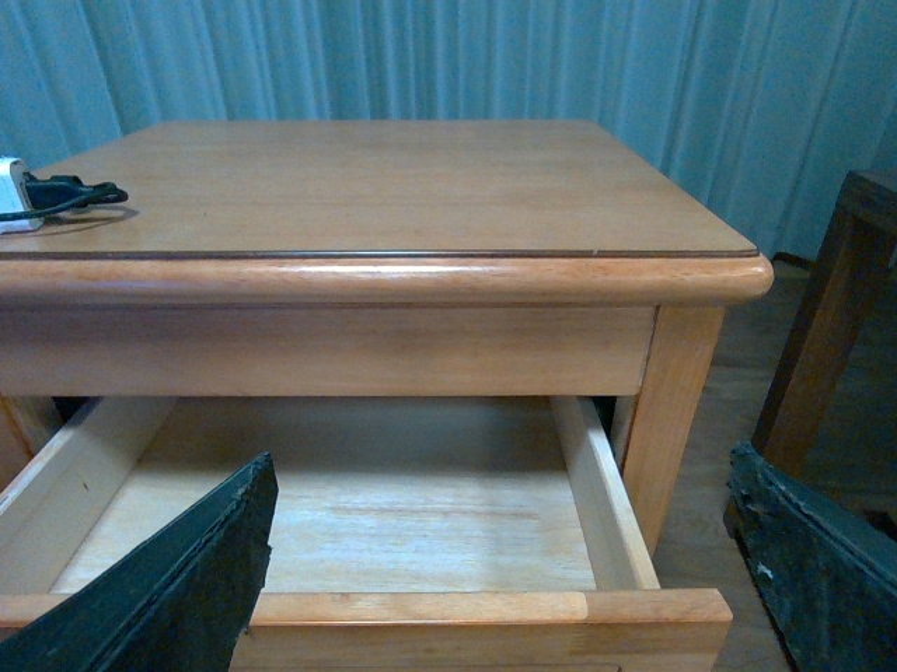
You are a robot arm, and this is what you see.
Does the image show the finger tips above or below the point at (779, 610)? Above.
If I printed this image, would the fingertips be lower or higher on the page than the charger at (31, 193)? Lower.
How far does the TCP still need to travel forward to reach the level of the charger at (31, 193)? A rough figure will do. Around 221 mm.
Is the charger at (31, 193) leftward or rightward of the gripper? Left.
